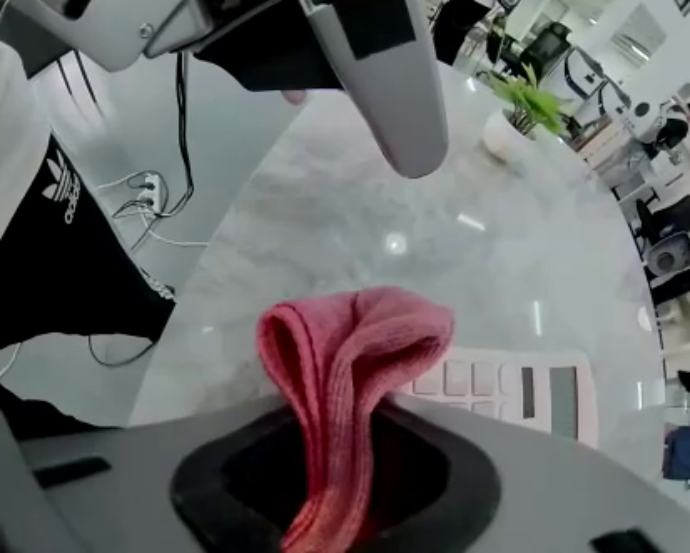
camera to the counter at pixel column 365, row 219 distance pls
The camera is 16.9 cm from the counter at pixel column 365, row 219.
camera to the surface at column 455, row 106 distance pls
The camera is 27.9 cm from the surface at column 455, row 106.
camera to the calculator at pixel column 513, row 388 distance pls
The camera is 12.5 cm from the calculator at pixel column 513, row 388.
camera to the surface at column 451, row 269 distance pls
The camera is 17.3 cm from the surface at column 451, row 269.
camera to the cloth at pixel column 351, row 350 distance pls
The camera is 9.0 cm from the cloth at pixel column 351, row 350.
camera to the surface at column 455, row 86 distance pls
The camera is 31.1 cm from the surface at column 455, row 86.
